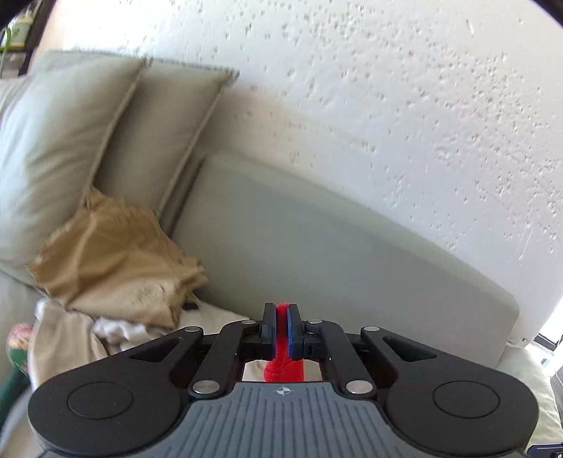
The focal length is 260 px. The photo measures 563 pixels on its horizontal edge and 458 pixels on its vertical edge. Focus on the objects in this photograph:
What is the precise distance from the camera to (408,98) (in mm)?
468

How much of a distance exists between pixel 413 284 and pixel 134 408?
0.539 meters

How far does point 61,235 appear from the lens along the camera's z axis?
0.286 metres

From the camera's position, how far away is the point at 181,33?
0.482m

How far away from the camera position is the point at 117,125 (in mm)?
378

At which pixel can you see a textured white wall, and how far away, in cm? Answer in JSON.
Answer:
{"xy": [386, 88], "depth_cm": 47.2}

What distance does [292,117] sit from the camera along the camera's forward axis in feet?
1.772

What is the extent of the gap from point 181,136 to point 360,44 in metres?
0.440

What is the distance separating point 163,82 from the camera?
0.403m

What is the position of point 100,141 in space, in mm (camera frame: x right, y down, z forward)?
(-312, -179, 334)

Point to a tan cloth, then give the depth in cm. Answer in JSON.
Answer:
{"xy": [116, 260], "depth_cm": 34.4}

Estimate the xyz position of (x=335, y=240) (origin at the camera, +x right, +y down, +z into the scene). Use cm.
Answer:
(9.9, -1.2, 49.8)

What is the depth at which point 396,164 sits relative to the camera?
535 mm

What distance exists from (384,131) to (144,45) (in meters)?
0.705

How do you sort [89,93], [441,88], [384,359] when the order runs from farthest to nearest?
[441,88]
[89,93]
[384,359]

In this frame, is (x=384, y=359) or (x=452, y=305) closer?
(x=384, y=359)

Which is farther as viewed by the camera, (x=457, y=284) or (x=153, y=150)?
(x=457, y=284)

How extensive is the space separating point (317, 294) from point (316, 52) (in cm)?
53.2

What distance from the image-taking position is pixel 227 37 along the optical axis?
479mm
